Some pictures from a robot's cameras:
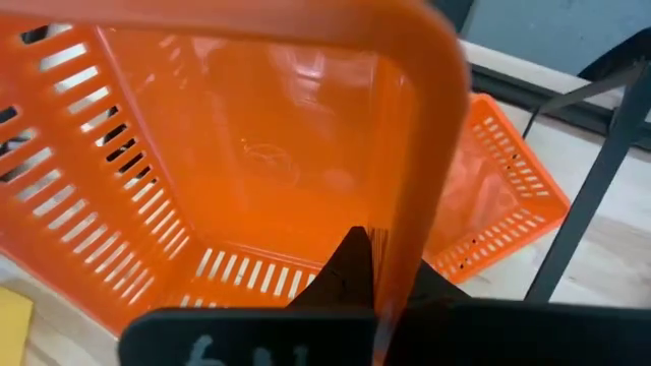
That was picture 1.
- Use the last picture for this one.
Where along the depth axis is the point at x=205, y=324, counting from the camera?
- around 0.034 m
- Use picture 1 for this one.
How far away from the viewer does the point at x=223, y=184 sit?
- around 0.213 m
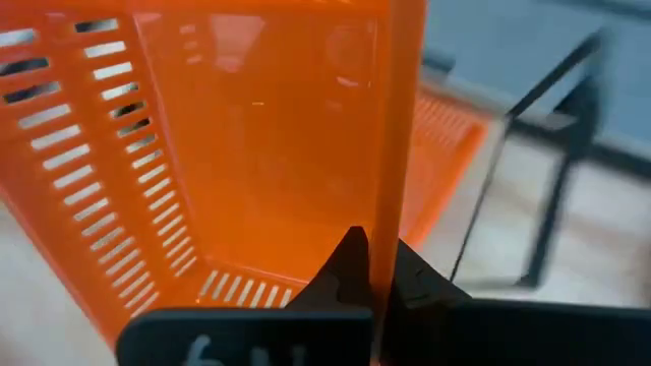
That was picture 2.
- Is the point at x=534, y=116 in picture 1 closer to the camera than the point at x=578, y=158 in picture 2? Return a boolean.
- true
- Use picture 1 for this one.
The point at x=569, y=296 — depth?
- around 0.315 m
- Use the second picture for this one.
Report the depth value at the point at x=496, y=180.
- around 0.375 m
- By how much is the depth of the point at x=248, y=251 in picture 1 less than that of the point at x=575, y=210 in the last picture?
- 0.112 m
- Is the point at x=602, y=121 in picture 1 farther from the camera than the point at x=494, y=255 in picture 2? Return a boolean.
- false
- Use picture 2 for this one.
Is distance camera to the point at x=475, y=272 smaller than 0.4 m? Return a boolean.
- true
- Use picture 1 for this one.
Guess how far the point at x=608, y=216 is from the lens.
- around 0.304 m
